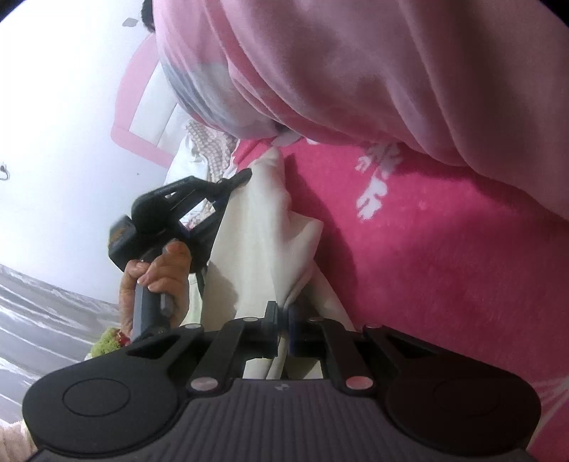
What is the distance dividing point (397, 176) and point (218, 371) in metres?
0.158

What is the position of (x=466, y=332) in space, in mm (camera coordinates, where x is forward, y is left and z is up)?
(97, -85, -41)

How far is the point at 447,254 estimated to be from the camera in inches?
4.62

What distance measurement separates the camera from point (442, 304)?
0.112 meters

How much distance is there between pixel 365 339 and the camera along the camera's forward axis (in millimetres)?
86

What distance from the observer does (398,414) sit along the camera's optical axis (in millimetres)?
46

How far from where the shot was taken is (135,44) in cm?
89.9

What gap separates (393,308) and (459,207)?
2.63 inches

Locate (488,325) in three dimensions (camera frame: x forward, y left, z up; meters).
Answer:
(0.088, -0.092, -0.036)

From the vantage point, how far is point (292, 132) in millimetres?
343

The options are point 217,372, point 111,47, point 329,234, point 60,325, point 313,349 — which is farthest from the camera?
point 60,325

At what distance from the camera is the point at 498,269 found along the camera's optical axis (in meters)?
0.091

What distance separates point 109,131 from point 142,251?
1.399 metres

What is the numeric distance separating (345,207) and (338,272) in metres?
0.052

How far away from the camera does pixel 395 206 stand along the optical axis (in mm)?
157

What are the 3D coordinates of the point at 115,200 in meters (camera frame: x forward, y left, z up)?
(1.491, 1.100, 0.291)

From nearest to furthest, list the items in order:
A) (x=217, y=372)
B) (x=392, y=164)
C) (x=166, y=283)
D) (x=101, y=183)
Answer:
1. (x=217, y=372)
2. (x=392, y=164)
3. (x=166, y=283)
4. (x=101, y=183)

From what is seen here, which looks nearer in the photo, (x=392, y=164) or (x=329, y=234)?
(x=392, y=164)

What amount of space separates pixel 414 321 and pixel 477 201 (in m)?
0.071

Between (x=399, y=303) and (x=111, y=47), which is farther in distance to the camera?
(x=111, y=47)

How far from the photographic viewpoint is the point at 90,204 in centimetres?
144.8

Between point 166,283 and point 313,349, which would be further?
point 166,283

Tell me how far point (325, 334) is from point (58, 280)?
1960 millimetres
